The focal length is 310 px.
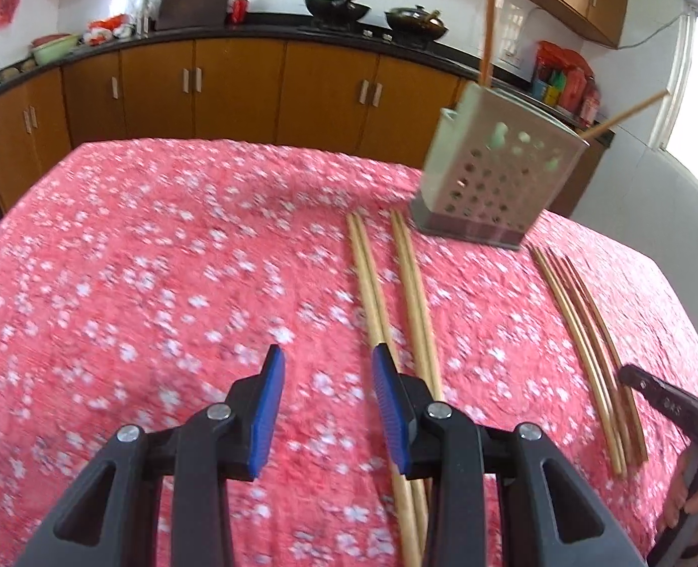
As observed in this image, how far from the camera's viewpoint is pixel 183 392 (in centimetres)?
13.9

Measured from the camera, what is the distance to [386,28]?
1.200 m

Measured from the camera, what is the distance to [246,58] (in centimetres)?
97.7

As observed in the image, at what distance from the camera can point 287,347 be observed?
0.174 m

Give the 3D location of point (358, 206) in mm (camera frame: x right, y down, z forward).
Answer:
(9, -74, 292)

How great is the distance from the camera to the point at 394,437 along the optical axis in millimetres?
80

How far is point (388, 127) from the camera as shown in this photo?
1297 millimetres

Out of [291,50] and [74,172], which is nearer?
[74,172]

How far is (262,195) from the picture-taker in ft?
0.900

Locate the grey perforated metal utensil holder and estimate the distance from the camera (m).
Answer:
[491,182], 0.247 m

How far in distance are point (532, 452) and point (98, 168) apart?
0.432 m

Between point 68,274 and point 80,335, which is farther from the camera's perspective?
point 68,274

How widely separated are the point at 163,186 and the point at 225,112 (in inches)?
45.91

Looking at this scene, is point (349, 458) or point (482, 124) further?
point (482, 124)

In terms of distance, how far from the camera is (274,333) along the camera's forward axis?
0.178 m

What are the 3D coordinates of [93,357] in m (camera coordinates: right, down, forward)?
(-0.149, 0.045, 0.132)

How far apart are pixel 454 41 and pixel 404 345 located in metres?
2.066

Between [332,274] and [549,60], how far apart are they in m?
2.278

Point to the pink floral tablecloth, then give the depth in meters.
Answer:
(128, 302), 0.164 meters
